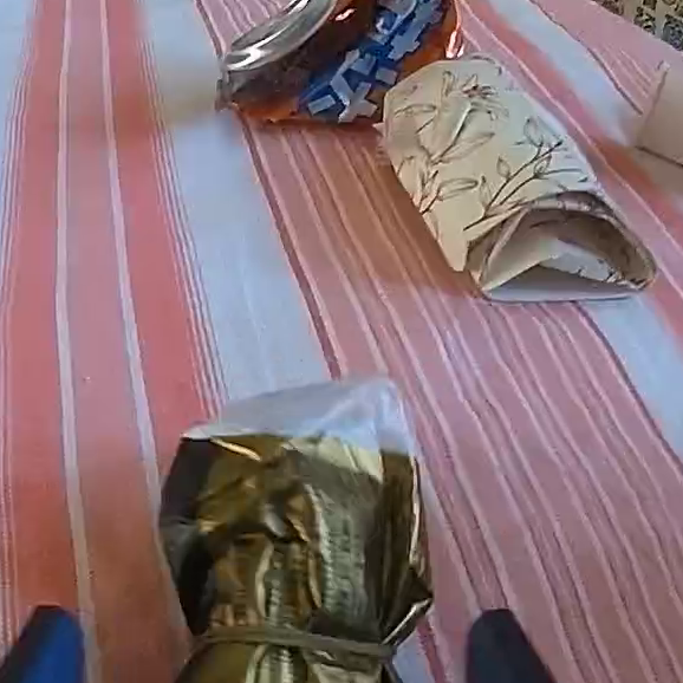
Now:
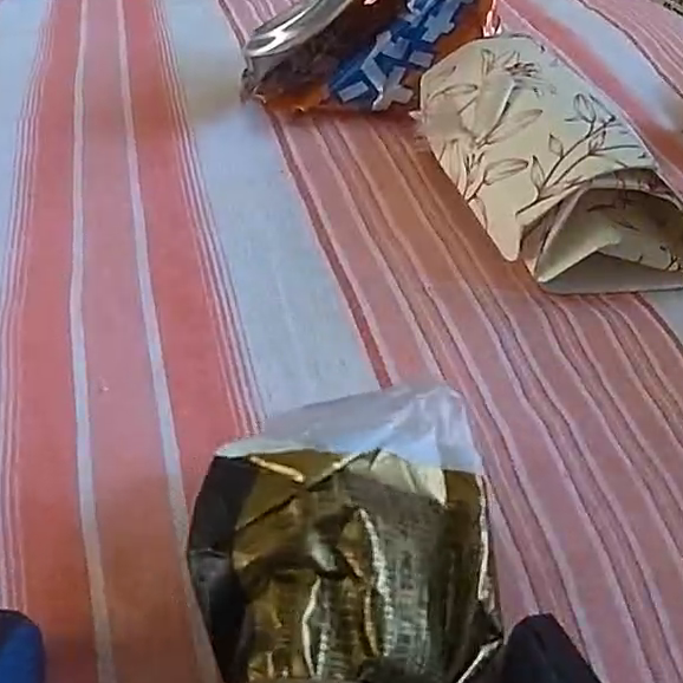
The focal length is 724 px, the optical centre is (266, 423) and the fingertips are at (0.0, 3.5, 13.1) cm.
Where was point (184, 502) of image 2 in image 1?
[157, 479]
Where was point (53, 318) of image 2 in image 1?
[40, 313]
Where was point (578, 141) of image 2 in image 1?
[524, 164]
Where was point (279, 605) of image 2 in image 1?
[237, 565]
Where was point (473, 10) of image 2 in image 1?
[438, 30]
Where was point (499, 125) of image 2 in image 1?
[453, 146]
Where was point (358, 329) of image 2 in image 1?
[315, 327]
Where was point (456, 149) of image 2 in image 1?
[413, 165]
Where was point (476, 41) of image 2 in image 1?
[439, 62]
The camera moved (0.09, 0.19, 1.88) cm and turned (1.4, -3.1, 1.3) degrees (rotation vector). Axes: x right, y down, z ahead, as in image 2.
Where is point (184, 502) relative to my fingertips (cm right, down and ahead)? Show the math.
Match in image 1: (157, 479)
Lens distortion: small
Without the rotation = (157, 479) rotated by (-1.4, 3.1, -1.3) degrees = (198, 498)
Parallax in x = 198 - 184 = 14 px
Pixels from centre = 198 - 266 = -68 px
Depth = (focal length * move right - pixels from centre * move ahead) / parallax = (724 * 0.09 - (-68) * 1.88) / 14 = (65.16 - (-127.84)) / 14 = 193 / 14 = 13.8 cm
Right of the camera = (x - centre x) * depth / focal length = (184 - 266) * 13.8 / 724 = -1.6 cm
Down from the camera = (y - centre y) * depth / focal length = (502 - 423) * 13.8 / 724 = 1.5 cm
Offset = (right, down, depth) - fingertips = (-1.6, 1.5, 13.8) - (0.0, 3.5, 13.1) = (-1.6, -2.0, 0.7) cm
Between the fingers? maybe
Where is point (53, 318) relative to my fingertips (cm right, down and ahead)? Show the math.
Match in image 1: (40, 313)
Lens distortion: too large to triangulate
Depth by eye ~ 16.6 cm
Right of the camera ~ -5.1 cm
Down from the camera ~ -2.5 cm
Offset = (right, down, depth) - fingertips = (-5.1, -2.5, 16.6) - (0.0, 3.5, 13.1) = (-5.1, -6.0, 3.5) cm
Between the fingers? no
